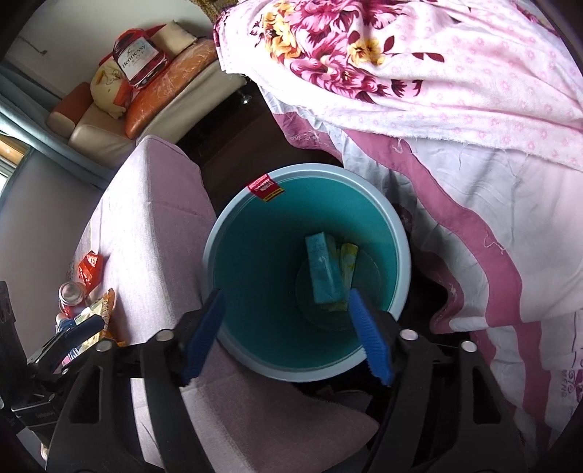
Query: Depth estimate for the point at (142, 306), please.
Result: Depth: 22.2 centimetres.
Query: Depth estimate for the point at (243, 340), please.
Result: Depth: 23.4 centimetres.
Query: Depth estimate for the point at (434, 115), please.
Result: Depth: 11.3 centimetres.
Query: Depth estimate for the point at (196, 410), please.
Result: Depth: 15.2 centimetres.
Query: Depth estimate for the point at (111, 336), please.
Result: Depth: 23.7 centimetres.
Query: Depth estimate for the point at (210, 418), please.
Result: Depth: 14.6 centimetres.
